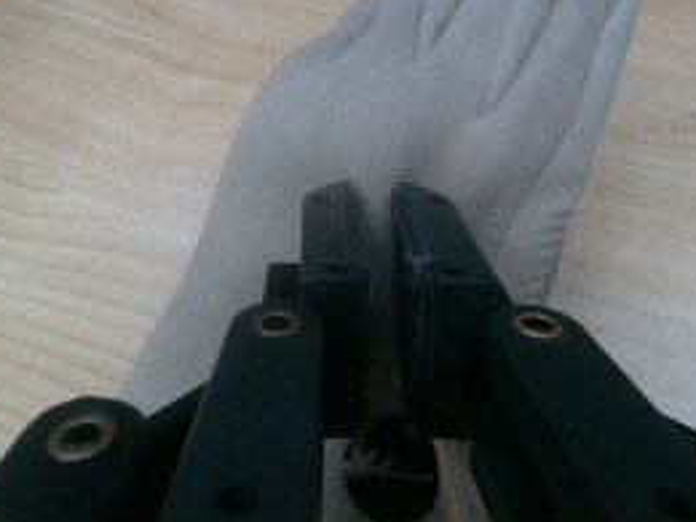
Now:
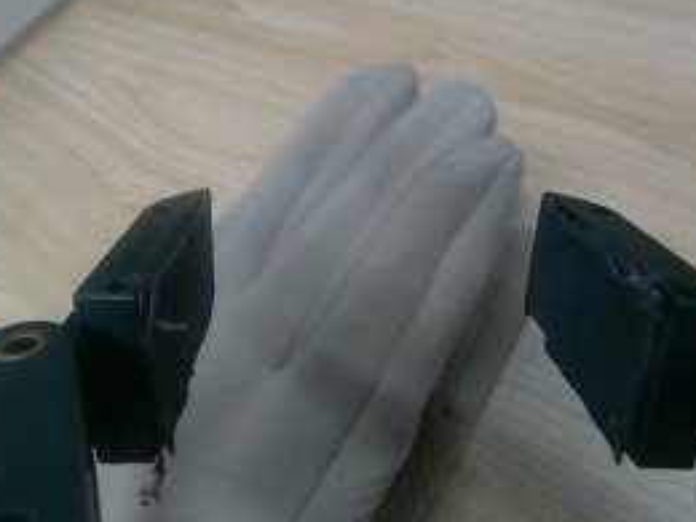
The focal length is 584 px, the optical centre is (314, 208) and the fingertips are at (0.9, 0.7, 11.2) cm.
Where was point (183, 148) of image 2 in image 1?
[223, 50]
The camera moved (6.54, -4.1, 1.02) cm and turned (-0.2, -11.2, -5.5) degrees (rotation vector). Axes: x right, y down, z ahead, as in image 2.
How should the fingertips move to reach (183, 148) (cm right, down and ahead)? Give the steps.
Match in image 1: (223, 50)
Lens distortion: small
Corrected for the turn = (223, 50) rotated by (0.2, 11.2, 5.5) degrees = (353, 47)
Disparity in x = 353 - 183 = 170 px
Pixels from centre = 353 - 314 = 39 px
Depth = (focal length × move right - pixels from centre × move ahead) / disparity = (584 × 6.54 - 39 × 1.02) / 170 = (3819.36 - 39.78) / 170 = 3779.58 / 170 = 22.2 cm
Right of the camera = (x - centre x) × depth / focal length = (183 - 314) × 22.2 / 584 = -5.0 cm
Down from the camera = (y - centre y) × depth / focal length = (148 - 208) × 22.2 / 584 = -2.3 cm
From the fingertips = (right, down, depth) - fingertips = (-5.0, -2.3, 22.2) - (0.9, 0.7, 11.2) = (-5.9, -3.0, 11.0) cm
Would closing now pinch that exact spot? no
